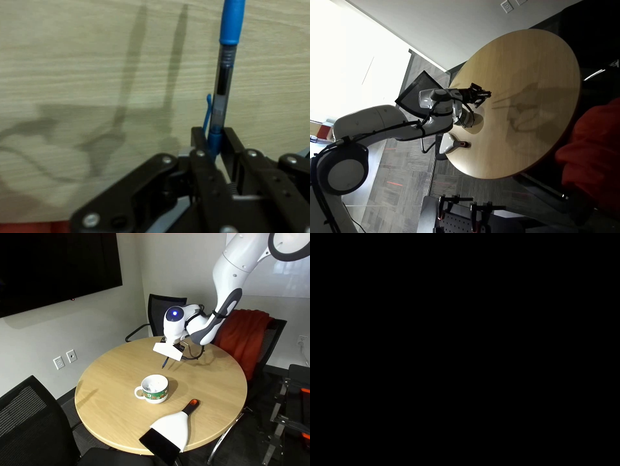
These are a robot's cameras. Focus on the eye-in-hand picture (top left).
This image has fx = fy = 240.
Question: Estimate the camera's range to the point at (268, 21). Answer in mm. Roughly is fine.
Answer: Roughly 228 mm.

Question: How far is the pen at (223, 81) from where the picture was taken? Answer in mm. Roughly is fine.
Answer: I'd estimate 144 mm.

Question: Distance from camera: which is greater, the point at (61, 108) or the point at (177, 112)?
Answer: The point at (177, 112) is farther.

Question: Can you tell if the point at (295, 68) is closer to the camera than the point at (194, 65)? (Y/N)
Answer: N

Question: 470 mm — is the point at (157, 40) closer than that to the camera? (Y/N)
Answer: Y

